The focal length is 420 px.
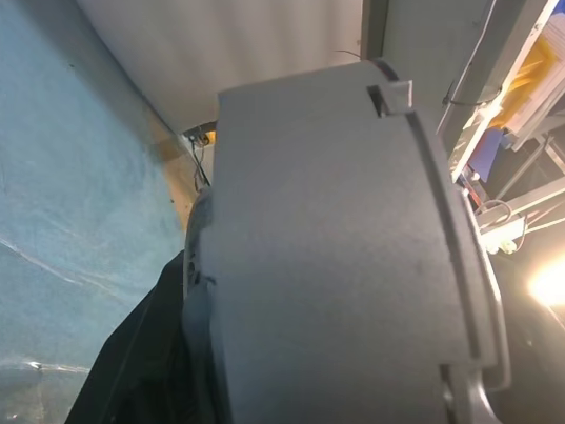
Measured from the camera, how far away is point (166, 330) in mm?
67

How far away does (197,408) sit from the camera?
0.066m

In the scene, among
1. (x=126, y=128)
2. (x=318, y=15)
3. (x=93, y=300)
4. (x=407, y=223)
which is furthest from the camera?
(x=318, y=15)

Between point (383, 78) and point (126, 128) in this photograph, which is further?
point (126, 128)

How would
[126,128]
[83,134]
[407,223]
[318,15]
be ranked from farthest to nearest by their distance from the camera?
[318,15] > [126,128] > [83,134] > [407,223]

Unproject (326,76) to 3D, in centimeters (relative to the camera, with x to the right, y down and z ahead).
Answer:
(0.8, -2.5, 7.7)

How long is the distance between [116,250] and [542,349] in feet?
1.013

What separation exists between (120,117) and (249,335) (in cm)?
53.9

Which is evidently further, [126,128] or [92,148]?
[126,128]

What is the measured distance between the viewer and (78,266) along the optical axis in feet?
0.830

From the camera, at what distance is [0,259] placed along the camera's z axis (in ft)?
0.613

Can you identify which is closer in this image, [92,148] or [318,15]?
[92,148]

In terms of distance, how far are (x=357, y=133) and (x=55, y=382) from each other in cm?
18.6

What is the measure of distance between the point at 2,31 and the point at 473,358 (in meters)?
0.377

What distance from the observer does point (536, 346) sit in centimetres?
7.0

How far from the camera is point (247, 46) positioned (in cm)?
74.5

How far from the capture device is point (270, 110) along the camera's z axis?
0.238 ft

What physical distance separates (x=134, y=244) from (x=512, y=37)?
1.321 feet

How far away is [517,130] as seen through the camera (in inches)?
25.46

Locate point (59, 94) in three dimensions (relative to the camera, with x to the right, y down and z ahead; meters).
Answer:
(-0.199, -0.105, 0.364)

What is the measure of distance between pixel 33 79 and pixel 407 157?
34.7cm

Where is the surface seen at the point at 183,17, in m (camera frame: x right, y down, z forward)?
(-0.155, -0.305, 0.642)

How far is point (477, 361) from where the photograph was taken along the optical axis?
0.056 metres
